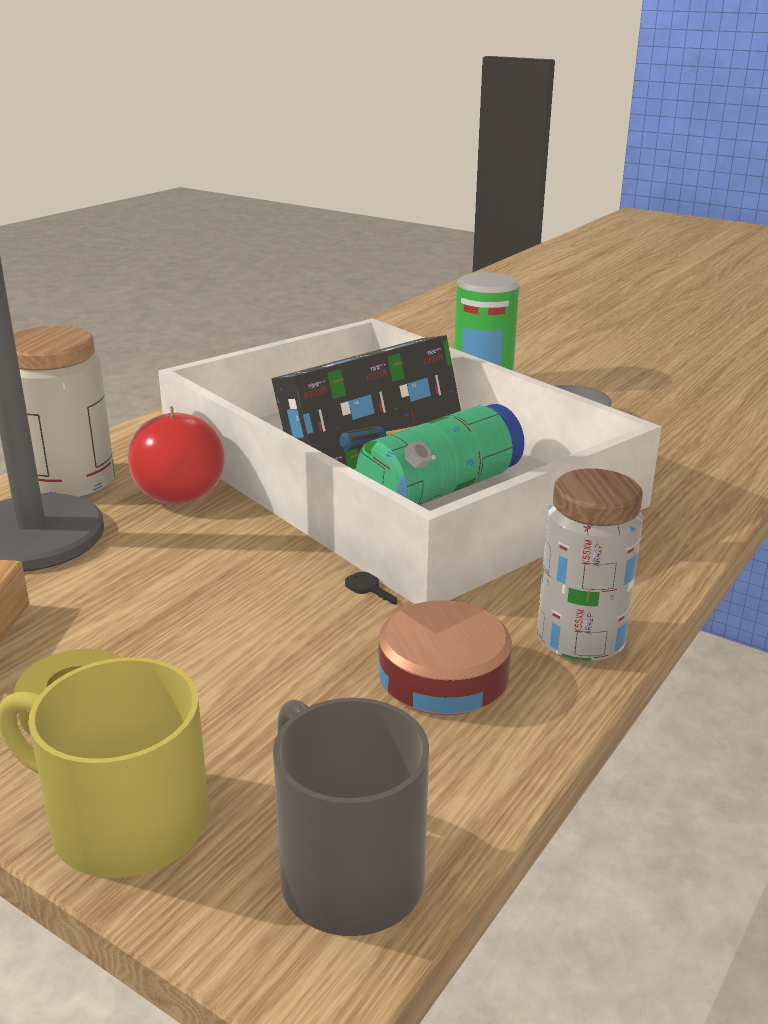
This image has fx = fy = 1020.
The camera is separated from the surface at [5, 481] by 920 millimetres.
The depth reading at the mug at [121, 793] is 495 millimetres.
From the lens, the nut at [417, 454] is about 817 millimetres away.
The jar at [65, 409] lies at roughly 843 millimetres from the camera.
